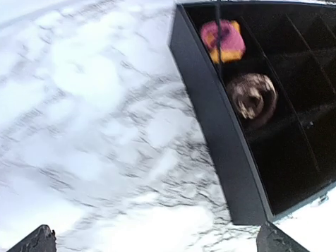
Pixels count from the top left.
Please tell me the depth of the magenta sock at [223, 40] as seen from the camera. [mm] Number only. 226
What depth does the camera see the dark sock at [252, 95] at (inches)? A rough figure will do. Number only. 8
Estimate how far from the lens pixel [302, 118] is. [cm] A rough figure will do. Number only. 23
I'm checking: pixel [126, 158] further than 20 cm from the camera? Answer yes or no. yes
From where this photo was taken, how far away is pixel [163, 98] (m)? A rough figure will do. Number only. 0.28
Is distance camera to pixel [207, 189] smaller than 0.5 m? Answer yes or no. yes
